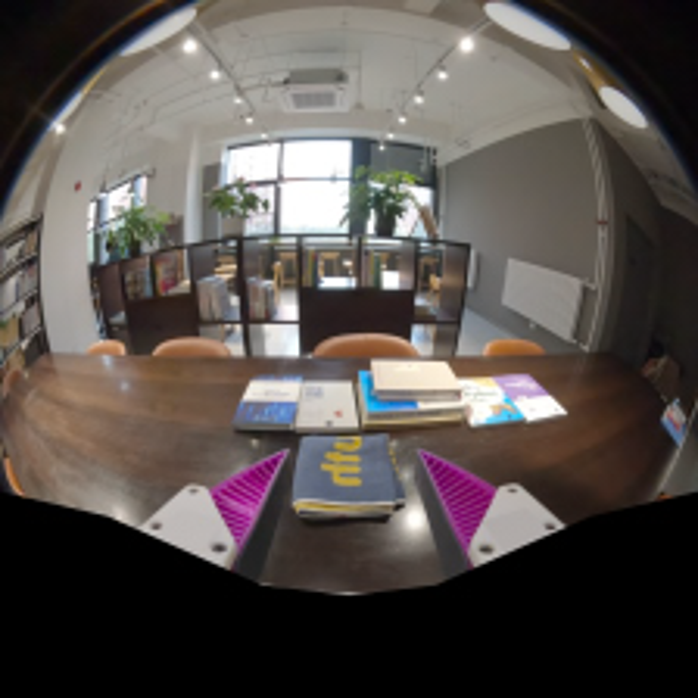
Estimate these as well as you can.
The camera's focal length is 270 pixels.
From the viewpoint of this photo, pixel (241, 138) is 4.205 meters away.
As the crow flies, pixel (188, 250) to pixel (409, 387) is 1.665 meters.
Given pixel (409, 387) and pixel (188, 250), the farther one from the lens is pixel (188, 250).
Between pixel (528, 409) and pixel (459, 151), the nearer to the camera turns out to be pixel (528, 409).
